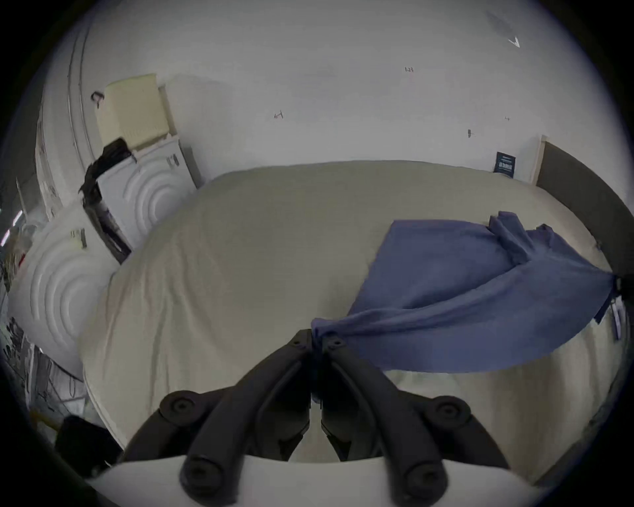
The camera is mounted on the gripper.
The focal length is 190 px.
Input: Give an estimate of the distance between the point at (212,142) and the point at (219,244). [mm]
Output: Close to 866 millimetres.
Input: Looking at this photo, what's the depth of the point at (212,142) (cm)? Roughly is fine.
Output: Maybe 86 centimetres.
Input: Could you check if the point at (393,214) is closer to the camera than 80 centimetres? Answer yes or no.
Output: yes
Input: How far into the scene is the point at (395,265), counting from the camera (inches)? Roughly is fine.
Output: 11 inches from the camera.
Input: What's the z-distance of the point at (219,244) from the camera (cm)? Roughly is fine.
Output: Roughly 41 centimetres.
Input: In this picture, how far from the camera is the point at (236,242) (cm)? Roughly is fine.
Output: 41 centimetres, roughly.
